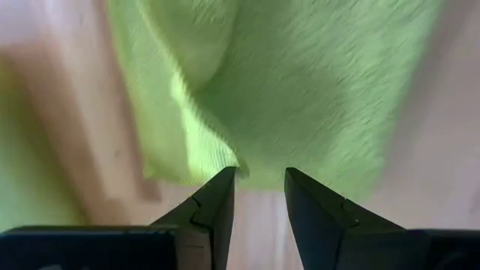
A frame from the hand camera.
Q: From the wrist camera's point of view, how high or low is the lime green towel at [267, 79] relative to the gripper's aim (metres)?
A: 0.040 m up relative to the gripper axis.
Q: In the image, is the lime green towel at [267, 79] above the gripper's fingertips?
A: Yes.
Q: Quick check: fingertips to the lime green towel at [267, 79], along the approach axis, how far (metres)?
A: I'd say 0.033 m.
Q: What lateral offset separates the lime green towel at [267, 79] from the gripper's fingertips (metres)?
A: 0.003 m right, more or less.
